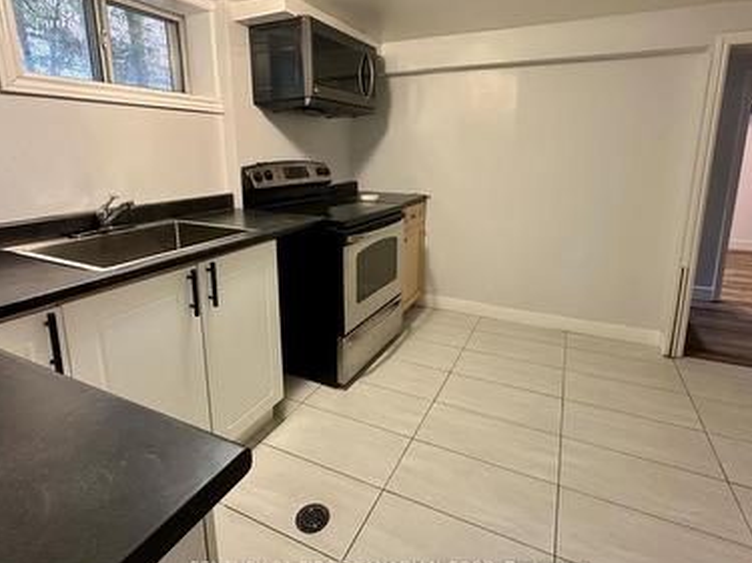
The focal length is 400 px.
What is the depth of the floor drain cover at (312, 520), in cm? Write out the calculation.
Edge pixels: (294, 518), (330, 518)
Physical size ≈ 12.5 cm
Size in pixels = 330 - 294 = 36 px
Depth = focal length · physical size / size in pixels = 400 · 12.5 / 36 = 138.9 cm
